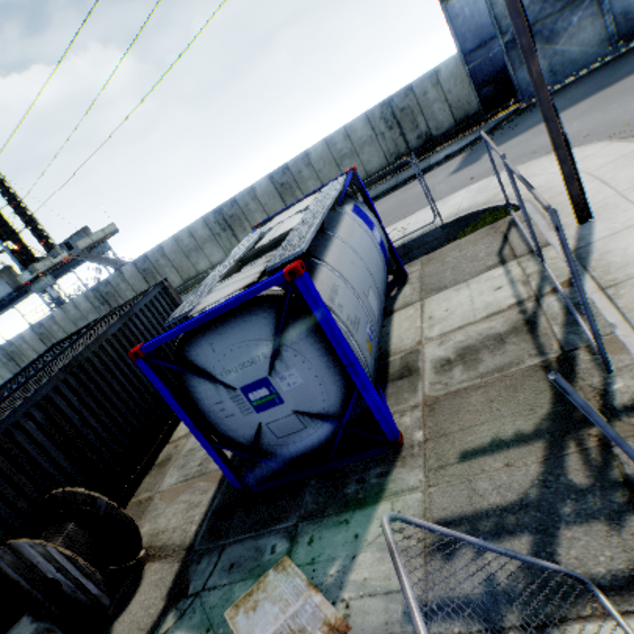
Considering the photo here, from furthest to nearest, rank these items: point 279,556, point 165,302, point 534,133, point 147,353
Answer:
point 534,133 > point 165,302 > point 147,353 > point 279,556

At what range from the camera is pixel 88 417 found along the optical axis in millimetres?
10198

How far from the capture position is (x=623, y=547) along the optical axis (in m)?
4.29

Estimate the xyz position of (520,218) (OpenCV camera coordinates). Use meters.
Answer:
(4.81, -2.25, 12.67)

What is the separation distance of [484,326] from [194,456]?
6385 mm

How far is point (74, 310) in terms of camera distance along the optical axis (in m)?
35.6

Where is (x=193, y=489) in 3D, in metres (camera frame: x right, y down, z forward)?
(-2.39, 3.32, 9.15)

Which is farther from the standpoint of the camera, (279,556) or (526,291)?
(526,291)

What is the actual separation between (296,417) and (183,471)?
4141 mm

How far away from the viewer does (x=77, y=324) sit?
36.1m

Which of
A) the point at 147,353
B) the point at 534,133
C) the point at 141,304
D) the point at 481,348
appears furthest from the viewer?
the point at 534,133

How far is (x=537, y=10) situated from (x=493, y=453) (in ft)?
82.3

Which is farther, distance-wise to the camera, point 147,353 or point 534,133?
point 534,133

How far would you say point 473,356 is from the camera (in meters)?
8.29

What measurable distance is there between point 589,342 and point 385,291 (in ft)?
15.5

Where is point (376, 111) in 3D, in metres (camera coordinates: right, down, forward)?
(2.92, -10.20, 27.42)

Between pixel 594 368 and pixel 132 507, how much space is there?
8.67 m

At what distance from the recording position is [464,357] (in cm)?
840

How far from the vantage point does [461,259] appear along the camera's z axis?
488 inches

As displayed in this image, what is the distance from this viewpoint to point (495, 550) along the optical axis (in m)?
4.01

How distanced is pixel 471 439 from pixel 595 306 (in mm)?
3026

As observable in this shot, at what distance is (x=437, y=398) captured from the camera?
25.4ft

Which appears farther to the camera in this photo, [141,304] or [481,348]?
[141,304]
